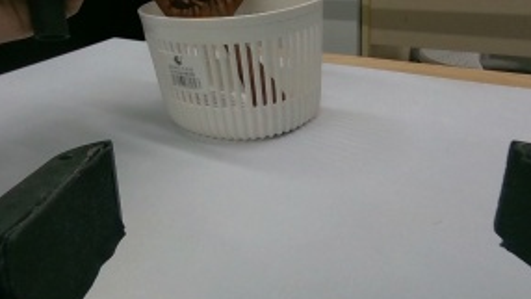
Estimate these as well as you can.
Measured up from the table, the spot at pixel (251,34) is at 9 cm.
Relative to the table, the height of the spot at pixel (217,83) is 5 cm.
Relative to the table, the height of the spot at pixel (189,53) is 8 cm.
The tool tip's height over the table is 10 cm.
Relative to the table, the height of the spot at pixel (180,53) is 8 cm.
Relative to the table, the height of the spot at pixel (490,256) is 0 cm.
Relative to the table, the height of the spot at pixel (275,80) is 5 cm.
